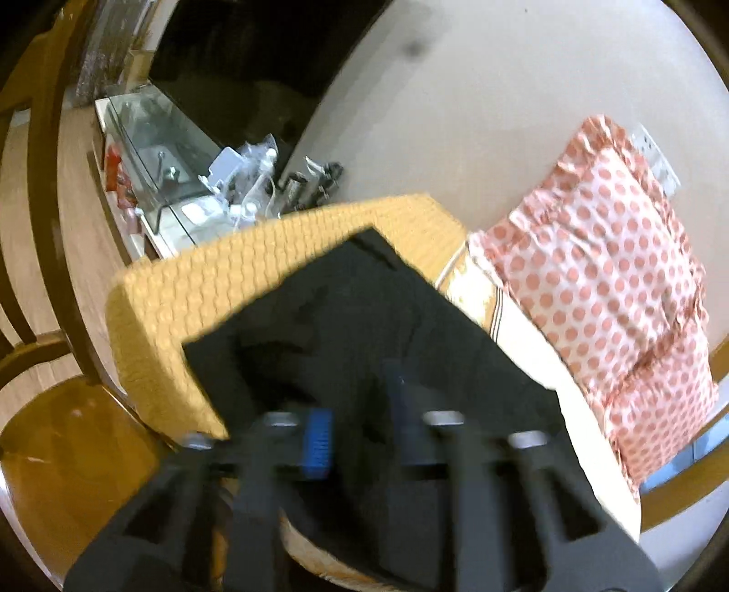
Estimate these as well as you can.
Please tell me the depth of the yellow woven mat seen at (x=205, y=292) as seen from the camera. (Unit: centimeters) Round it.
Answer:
It's 16 centimeters away.
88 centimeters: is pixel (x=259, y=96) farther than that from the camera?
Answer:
No
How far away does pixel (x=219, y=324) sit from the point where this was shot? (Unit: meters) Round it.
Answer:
Its depth is about 0.15 meters.
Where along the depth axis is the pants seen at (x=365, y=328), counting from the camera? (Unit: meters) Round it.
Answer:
0.18 meters or so.
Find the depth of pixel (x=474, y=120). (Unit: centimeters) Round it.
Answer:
49 centimeters or so.
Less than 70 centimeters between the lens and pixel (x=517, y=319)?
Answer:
Yes
